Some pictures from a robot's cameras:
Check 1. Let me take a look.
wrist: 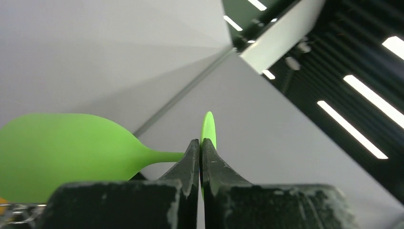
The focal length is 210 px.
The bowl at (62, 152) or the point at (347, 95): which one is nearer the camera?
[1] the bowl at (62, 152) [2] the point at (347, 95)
1
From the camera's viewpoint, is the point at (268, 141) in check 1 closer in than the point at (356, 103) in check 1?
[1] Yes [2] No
1
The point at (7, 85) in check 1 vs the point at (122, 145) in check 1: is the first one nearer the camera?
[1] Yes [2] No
2
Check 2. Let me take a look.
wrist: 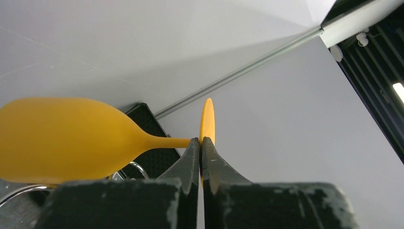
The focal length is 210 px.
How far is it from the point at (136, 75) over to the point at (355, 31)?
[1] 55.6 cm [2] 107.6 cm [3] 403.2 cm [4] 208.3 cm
4
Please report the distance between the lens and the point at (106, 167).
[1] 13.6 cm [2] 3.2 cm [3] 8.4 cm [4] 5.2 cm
1
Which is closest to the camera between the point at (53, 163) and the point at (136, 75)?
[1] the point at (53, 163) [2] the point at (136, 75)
1
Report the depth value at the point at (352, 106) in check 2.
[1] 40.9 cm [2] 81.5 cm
2
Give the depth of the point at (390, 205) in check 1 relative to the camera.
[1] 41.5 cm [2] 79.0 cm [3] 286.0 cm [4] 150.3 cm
2
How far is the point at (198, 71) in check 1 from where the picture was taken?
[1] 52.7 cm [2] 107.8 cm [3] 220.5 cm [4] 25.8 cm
2
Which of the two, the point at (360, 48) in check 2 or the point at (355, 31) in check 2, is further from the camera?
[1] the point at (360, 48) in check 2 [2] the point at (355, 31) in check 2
1
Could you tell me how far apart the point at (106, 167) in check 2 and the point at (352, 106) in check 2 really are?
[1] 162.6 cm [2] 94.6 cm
2
